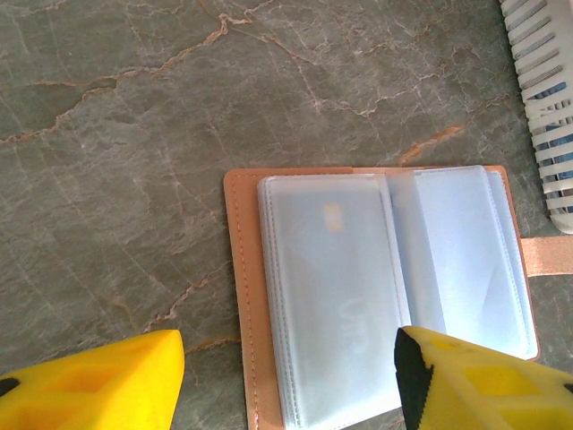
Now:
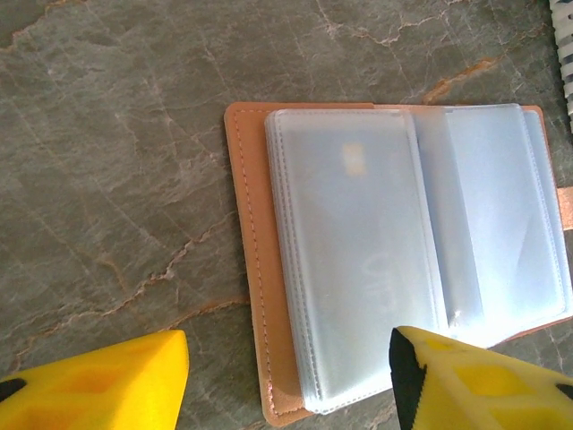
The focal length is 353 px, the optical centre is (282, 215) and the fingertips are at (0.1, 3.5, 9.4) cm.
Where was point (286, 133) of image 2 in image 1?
[275, 196]
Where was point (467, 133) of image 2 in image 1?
[435, 192]
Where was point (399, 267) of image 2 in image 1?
[372, 311]
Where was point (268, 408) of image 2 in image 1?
out of view
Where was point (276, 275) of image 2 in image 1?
[264, 317]
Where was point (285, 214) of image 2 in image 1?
[272, 265]
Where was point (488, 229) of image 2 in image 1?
[454, 277]
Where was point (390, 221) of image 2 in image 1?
[365, 270]
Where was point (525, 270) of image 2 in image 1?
[489, 314]
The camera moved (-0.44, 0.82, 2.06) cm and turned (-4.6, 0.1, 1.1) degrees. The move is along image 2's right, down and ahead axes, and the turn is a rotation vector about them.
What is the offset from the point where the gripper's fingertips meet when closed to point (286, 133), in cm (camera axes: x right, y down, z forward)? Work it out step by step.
Match in image 1: (275, 196)
Lens distortion: small
Corrected for the turn = (275, 196) rotated by (4.6, -0.1, -1.1) degrees = (274, 168)
Parallax in y = 168 - 133 = 35 px
Pixels from centre = 168 - 215 = -47 px
Depth = (focal length × move down - pixels from centre × move ahead) / parallax = (353 × 0.82 - (-47) × 2.06) / 35 = (289.46 - (-96.82)) / 35 = 386.28 / 35 = 11.0 cm
Right of the camera = (x - centre x) × depth / focal length = (286 - 282) × 11.0 / 353 = 0.1 cm
Down from the camera = (y - centre y) × depth / focal length = (133 - 215) × 11.0 / 353 = -2.6 cm
Offset = (right, down, depth) - fingertips = (0.1, -2.6, 11.0) - (0.1, 3.5, 9.4) = (0.0, -6.1, 1.6) cm
Between the fingers? no
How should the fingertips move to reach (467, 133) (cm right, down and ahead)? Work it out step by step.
Match in image 1: (435, 192)
Lens distortion: small
Corrected for the turn = (435, 192) rotated by (4.6, -0.1, -1.1) degrees = (435, 160)
Parallax in x = 435 - 467 = -32 px
Pixels from centre = 435 - 282 = 153 px
Depth = (focal length × move right - pixels from centre × move ahead) / parallax = (353 × (-0.44) - 153 × 2.06) / (-32) = (-155.32 - 315.18) / (-32) = -470.5 / (-32) = 14.7 cm
Right of the camera = (x - centre x) × depth / focal length = (467 - 282) × 14.7 / 353 = 7.7 cm
Down from the camera = (y - centre y) × depth / focal length = (133 - 215) × 14.7 / 353 = -3.4 cm
Offset = (right, down, depth) - fingertips = (7.7, -3.4, 14.7) - (0.1, 3.5, 9.4) = (7.6, -6.9, 5.3) cm
Between the fingers? no
